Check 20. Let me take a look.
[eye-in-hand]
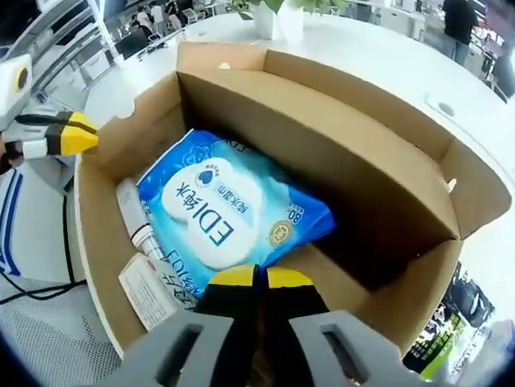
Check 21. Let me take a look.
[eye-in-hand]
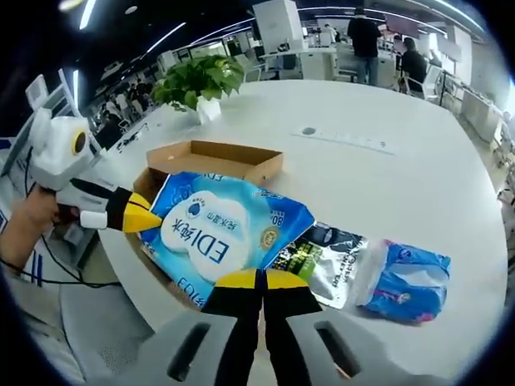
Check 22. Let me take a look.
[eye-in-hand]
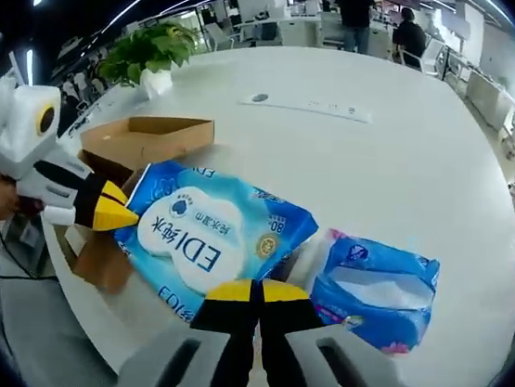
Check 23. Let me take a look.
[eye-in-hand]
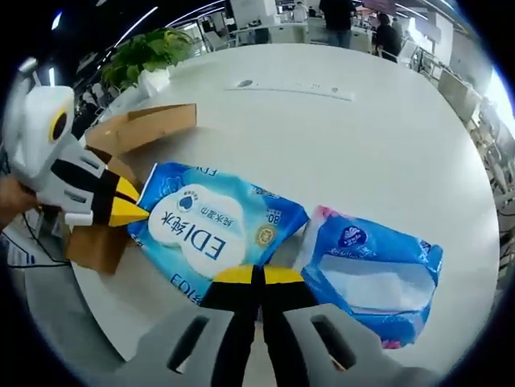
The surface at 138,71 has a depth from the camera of 0.352 metres.
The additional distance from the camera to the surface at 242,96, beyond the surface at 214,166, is 0.098 metres.
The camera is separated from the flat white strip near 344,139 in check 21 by 0.405 metres.
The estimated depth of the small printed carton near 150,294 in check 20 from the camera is 0.091 metres.
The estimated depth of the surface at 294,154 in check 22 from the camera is 0.296 metres.
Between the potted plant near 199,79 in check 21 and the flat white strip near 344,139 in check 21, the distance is 0.539 metres.
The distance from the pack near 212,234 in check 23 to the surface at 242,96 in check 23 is 0.300 metres.
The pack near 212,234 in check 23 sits 0.137 metres from the camera.
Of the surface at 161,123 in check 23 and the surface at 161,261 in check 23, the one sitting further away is the surface at 161,123 in check 23.
